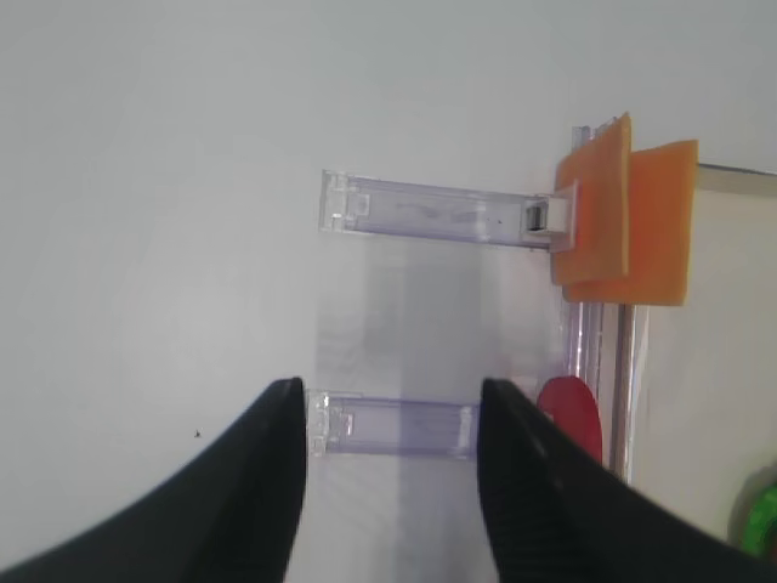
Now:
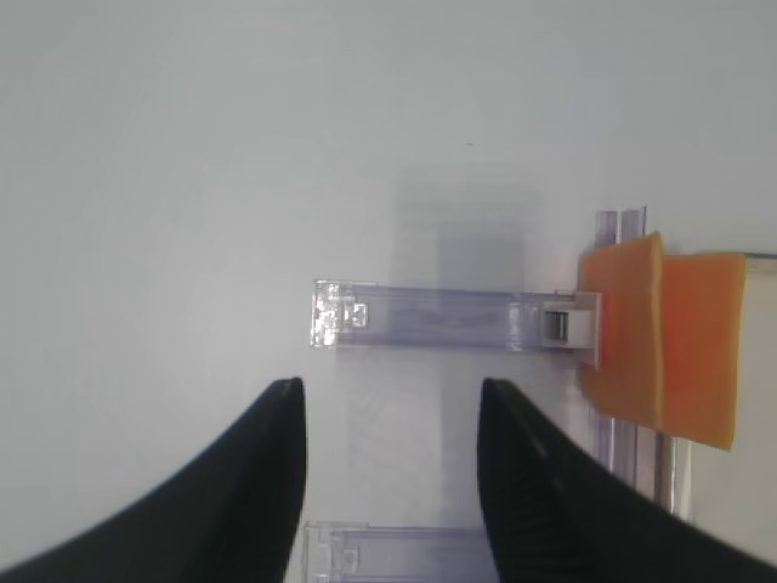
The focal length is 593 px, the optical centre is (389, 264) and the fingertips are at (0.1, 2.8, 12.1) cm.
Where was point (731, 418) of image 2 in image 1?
[683, 280]
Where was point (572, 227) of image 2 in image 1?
[551, 139]
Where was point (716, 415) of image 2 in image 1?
[671, 281]
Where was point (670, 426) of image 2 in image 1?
[632, 296]
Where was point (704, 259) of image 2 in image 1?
[664, 149]
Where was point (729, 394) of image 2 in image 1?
[682, 258]
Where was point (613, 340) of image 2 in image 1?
[586, 224]
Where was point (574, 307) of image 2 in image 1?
[553, 201]
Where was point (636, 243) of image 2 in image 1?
[609, 130]
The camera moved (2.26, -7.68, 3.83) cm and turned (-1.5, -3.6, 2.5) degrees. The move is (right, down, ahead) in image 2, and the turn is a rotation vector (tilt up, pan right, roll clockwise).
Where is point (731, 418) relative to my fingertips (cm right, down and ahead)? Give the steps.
Same point in image 1: (683, 280)
Lens distortion: small
With the camera's turn undone = (683, 280) rotated by (1.5, 3.6, -2.5) degrees = (731, 251)
Shift in y = 251 - 418 = -167 px
Pixels from centre = 251 - 264 = -13 px
Depth = (focal length * move down - pixels from centre * move ahead) / shift = (593 * (-7.68) - (-13) * 3.83) / (-167) = (-4554.24 - (-49.79)) / (-167) = -4504.45 / (-167) = 27.0 cm
Right of the camera: about 15.4 cm
Down from the camera: about 6.9 cm
Offset = (right, down, depth) - fingertips = (15.4, 6.9, 27.0) - (0.1, 2.8, 12.1) = (15.3, 4.1, 14.9) cm
Between the fingers? no
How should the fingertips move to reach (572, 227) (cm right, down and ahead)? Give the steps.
Same point in image 1: (551, 139)
Lens distortion: small
With the camera's turn undone = (551, 139) rotated by (1.5, 3.6, -2.5) degrees = (587, 112)
Shift in y = 112 - 227 = -115 px
Pixels from centre = 112 - 264 = -152 px
Depth = (focal length * move down - pixels from centre * move ahead) / shift = (593 * (-7.68) - (-152) * 3.83) / (-115) = (-4554.24 - (-582.16)) / (-115) = -3972.08 / (-115) = 34.5 cm
Right of the camera = (x - centre x) * depth / focal length = (572 - 389) * 34.5 / 593 = 10.6 cm
Down from the camera = (y - centre y) * depth / focal length = (227 - 264) * 34.5 / 593 = -2.2 cm
Offset = (right, down, depth) - fingertips = (10.6, -2.2, 34.5) - (0.1, 2.8, 12.1) = (10.5, -5.0, 22.4) cm
Between the fingers? no
